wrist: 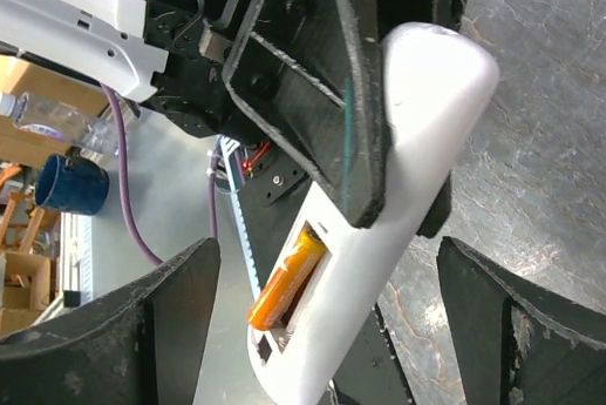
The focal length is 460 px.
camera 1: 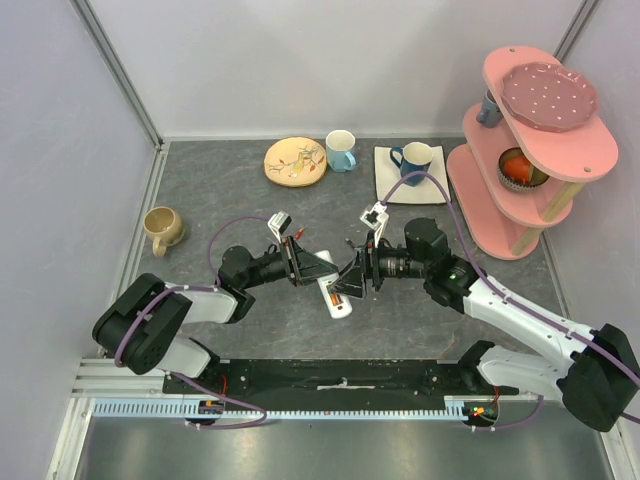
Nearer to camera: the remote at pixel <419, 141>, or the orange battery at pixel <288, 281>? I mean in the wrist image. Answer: remote
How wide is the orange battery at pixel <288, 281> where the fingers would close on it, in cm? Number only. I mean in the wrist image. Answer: 1.1
